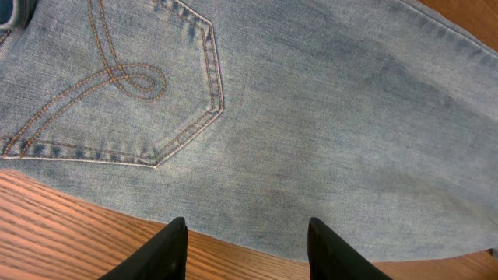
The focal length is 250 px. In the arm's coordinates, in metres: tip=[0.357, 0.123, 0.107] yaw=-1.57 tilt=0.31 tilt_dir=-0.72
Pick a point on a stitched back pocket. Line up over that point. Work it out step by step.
Stitched back pocket: at (117, 93)
Where the gripper would land: (217, 150)
Offset right in the picture ≈ -0.072 m
Offset up in the picture ≈ 0.046 m
Picture right, in the arm's axes = (cos(yaw), sin(yaw)) = (cos(-1.57), sin(-1.57)) = (0.001, -1.000)
Picture up, in the arm's axes = (-sin(yaw), cos(yaw)) = (1.000, 0.001)
Move = offset right × picture right + offset up × picture up = -0.072 × (0.001, -1.000) + 0.046 × (1.000, 0.001) = (0.046, 0.072) m
Goal = tip + move = (0.357, 0.123) + (0.046, 0.072) = (0.403, 0.195) m
Distance to move = √(0.046² + 0.072²) = 0.085 m
Lined up to begin with (within 0.02 m)? 0.085 ≥ 0.02, so no
